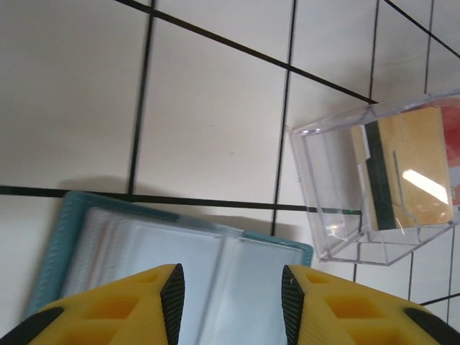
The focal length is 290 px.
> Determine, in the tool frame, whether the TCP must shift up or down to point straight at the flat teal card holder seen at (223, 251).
Down
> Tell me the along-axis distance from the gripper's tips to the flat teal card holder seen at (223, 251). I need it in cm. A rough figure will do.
7 centimetres
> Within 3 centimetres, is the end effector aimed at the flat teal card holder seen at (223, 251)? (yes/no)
No
